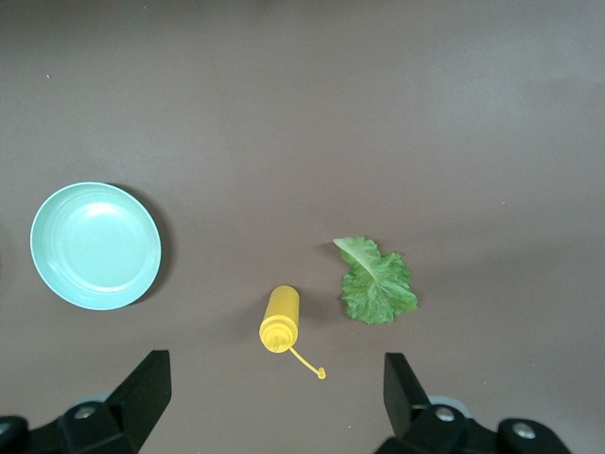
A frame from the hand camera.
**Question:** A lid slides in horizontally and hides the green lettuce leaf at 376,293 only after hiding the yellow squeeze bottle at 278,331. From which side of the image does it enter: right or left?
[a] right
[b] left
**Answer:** b

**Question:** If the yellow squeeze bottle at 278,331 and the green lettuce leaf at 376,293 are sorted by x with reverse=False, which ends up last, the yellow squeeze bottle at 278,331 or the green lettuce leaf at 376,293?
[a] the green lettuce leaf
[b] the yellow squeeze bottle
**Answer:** a

